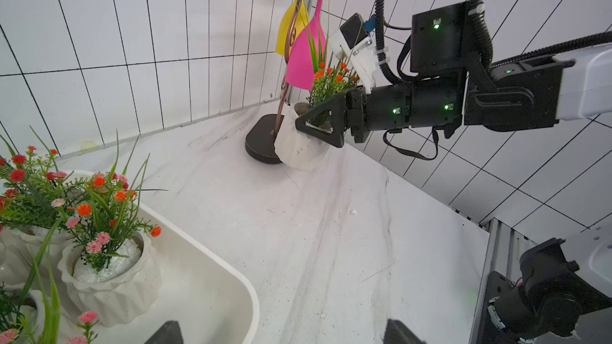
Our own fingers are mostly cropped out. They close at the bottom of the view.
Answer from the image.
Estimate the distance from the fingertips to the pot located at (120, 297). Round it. Approx. 0.24m.
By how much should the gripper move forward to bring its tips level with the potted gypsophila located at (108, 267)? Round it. Approx. 0.13m.
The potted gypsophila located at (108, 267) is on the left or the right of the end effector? Left.
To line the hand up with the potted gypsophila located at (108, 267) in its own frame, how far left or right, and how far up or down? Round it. Left 0.18m; down 0.09m.
